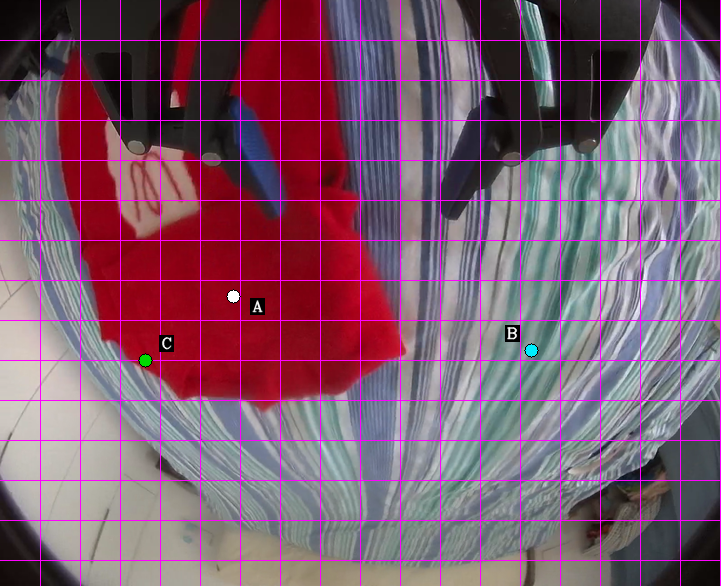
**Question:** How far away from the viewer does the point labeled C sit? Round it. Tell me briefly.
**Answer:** Somewhere near 0.28 metres.

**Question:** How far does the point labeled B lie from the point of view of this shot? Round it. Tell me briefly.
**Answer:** 0.22 metres, roughly.

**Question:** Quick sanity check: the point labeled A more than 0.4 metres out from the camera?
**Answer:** no

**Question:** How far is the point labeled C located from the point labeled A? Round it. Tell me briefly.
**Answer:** Close to 0.22 metres.

